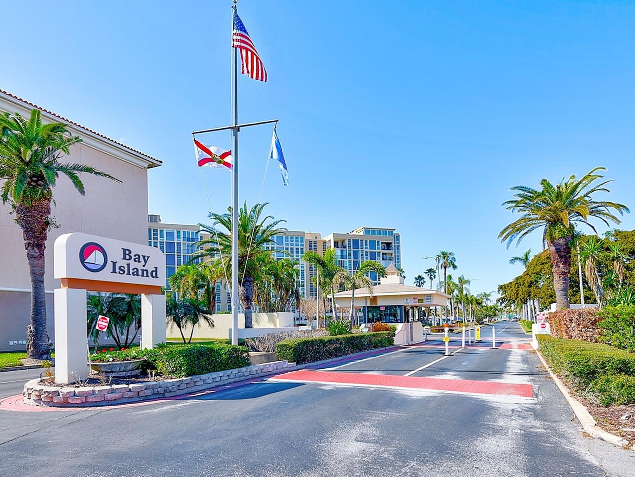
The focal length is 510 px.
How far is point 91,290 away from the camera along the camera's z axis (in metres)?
13.8

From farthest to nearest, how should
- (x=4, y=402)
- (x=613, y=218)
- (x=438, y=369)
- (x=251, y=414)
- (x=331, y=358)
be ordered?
(x=613, y=218), (x=331, y=358), (x=438, y=369), (x=4, y=402), (x=251, y=414)

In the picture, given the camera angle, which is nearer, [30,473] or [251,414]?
[30,473]

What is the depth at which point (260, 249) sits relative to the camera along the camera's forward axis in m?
38.7

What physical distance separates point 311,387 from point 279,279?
138 feet

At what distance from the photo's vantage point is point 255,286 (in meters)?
55.2

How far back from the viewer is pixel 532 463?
7021 millimetres

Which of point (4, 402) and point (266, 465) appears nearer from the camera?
point (266, 465)

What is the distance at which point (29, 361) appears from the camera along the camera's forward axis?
2271 cm

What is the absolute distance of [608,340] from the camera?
1926 cm

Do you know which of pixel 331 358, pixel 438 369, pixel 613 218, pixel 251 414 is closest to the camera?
pixel 251 414

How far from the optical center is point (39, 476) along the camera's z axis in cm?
655

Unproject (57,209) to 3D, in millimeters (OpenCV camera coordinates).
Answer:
(-17320, -1909, 34056)

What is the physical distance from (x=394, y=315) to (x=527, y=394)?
30.5 m

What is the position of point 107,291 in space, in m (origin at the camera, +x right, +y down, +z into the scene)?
(-6.08, 1.54, 14.84)

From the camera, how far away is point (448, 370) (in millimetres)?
18083

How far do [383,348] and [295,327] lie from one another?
51.6 ft

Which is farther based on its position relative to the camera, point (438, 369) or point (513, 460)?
point (438, 369)

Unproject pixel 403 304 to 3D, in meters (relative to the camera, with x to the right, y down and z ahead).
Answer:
(7.09, 5.46, 42.25)

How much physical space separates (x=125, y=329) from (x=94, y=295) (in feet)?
30.9

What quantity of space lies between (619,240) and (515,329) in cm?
2125

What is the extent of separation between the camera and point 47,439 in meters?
8.42

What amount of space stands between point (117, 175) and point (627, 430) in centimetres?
3811
